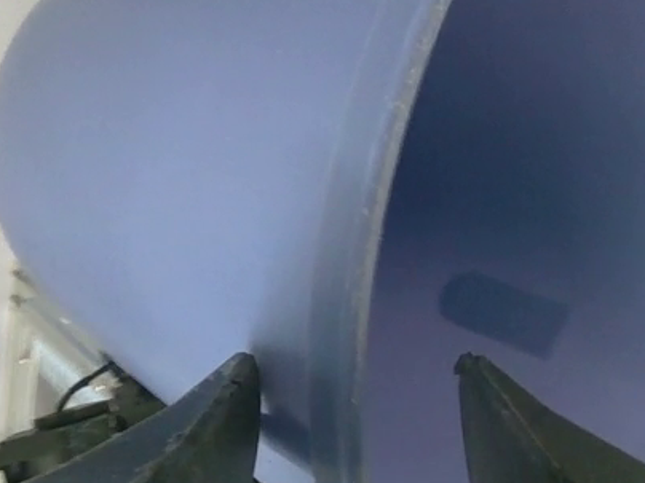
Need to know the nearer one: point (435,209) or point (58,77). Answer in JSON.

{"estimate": "point (58,77)"}

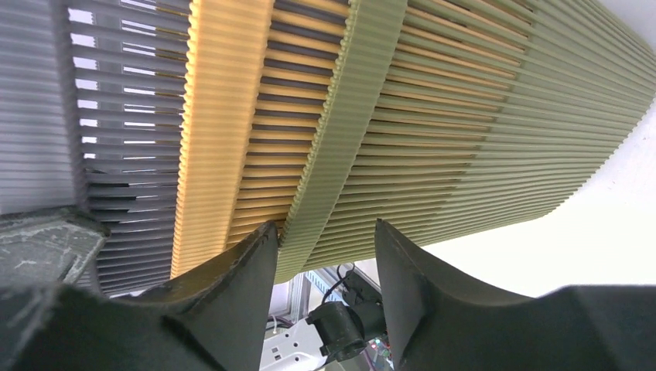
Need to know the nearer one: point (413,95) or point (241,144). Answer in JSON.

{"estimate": "point (241,144)"}

